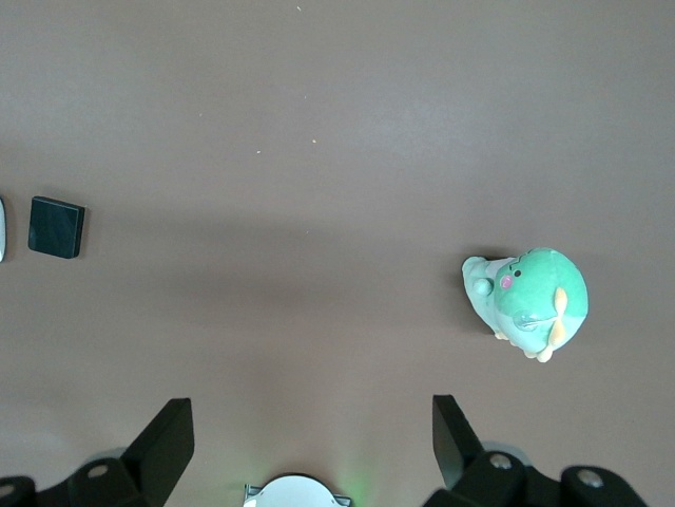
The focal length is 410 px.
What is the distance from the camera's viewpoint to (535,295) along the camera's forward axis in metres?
0.456

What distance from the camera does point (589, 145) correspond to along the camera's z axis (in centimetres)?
58.3

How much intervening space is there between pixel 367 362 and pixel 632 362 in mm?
425

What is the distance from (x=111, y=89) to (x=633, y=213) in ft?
2.591

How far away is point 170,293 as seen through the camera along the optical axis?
0.652 m

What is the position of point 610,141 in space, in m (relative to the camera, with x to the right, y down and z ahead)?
(0.388, -0.164, 0.580)

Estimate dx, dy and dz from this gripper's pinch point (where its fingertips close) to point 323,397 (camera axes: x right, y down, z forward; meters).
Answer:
(-0.017, 0.178, 0.517)

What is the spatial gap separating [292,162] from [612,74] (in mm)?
464

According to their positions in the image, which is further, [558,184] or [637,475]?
[637,475]

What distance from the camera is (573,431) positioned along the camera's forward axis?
2.226 ft

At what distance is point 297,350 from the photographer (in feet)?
2.180

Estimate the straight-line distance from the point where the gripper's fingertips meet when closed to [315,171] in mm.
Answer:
478

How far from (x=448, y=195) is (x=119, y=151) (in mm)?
496

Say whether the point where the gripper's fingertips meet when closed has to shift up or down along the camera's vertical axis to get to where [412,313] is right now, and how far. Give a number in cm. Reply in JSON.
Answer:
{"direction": "down", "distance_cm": 3.2}

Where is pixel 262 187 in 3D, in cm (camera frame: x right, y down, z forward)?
(-11.7, -10.1, 61.2)

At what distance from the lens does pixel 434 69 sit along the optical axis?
569 mm

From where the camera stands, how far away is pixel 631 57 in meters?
0.557

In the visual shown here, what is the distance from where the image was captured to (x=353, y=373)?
670 millimetres

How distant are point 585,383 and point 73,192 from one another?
0.868 m

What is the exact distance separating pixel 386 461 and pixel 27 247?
27.06 inches

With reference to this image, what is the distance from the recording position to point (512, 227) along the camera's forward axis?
2.005ft

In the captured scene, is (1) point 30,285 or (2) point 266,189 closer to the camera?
(2) point 266,189

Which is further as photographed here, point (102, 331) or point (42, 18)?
point (102, 331)

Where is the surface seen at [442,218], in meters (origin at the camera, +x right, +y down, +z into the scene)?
(0.153, -0.056, 0.612)

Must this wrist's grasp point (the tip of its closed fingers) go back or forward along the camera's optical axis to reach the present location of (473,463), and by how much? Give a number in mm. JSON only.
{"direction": "back", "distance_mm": 55}
